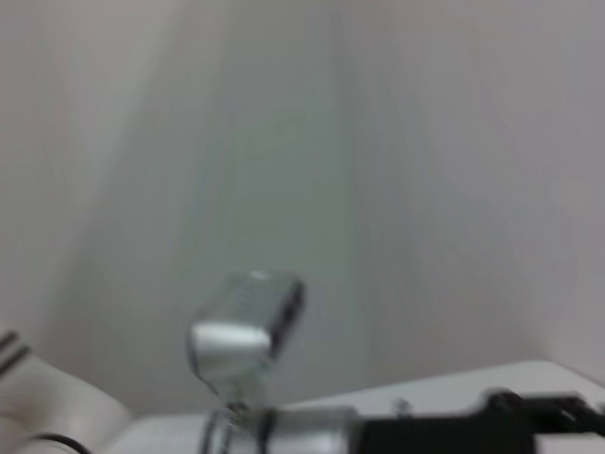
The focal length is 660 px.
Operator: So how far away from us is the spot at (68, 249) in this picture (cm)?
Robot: 100.9 cm
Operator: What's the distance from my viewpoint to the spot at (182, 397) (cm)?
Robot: 110.4 cm
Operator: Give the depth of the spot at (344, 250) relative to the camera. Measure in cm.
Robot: 111.0 cm
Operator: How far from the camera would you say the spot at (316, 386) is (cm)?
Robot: 114.8 cm
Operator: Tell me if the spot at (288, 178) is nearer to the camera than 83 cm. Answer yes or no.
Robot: No
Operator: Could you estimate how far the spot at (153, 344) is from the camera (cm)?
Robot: 107.6 cm
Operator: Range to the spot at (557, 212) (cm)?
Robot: 71.8 cm
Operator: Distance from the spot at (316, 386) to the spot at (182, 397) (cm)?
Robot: 22.7 cm
